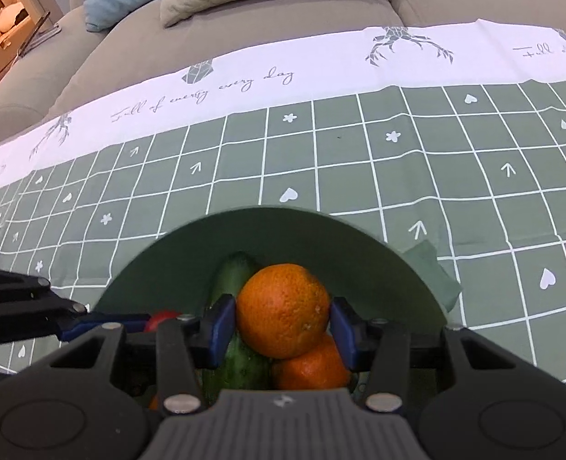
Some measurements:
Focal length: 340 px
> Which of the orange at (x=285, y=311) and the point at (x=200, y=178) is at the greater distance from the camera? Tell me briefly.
The point at (x=200, y=178) is deeper.
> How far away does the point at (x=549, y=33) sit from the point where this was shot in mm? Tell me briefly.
About 314 mm.
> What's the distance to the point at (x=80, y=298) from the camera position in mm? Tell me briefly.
276 mm from the camera.
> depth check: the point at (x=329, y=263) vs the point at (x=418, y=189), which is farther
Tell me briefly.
The point at (x=418, y=189) is the more distant one.
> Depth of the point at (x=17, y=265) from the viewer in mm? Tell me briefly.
Its depth is about 327 mm.
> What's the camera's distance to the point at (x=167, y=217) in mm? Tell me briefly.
I'd say 298 mm.
